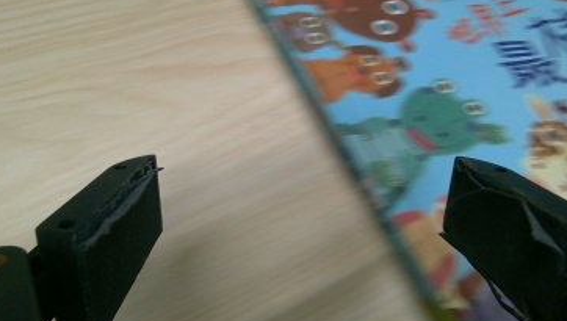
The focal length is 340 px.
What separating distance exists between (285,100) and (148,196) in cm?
7.7

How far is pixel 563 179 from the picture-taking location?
0.14 m

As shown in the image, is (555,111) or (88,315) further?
(555,111)

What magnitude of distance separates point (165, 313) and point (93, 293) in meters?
0.05

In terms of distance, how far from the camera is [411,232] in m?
0.12

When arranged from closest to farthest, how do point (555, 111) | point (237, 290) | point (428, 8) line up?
point (237, 290)
point (555, 111)
point (428, 8)

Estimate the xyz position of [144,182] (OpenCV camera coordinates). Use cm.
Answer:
(-3.4, 0.5, 8.2)

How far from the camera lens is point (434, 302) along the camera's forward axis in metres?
0.11

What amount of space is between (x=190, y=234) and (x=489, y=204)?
87 millimetres

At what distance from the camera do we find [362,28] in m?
0.17

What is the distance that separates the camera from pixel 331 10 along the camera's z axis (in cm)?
16.8

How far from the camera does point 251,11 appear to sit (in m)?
0.16

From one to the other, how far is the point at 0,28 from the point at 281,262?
0.503 feet

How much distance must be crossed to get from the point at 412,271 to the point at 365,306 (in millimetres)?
21

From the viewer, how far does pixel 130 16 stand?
153 millimetres

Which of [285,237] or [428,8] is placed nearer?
[285,237]

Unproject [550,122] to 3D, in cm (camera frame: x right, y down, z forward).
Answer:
(11.7, -1.7, 15.2)

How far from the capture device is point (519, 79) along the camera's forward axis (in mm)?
161

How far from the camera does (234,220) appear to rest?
11.8 centimetres

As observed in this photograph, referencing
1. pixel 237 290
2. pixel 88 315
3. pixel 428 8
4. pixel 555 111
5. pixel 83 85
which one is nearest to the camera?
pixel 88 315

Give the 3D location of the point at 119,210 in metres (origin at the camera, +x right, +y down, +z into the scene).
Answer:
(-0.035, 0.011, 0.071)

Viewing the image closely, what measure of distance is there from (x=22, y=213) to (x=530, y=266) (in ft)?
0.47

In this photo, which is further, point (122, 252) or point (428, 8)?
point (428, 8)
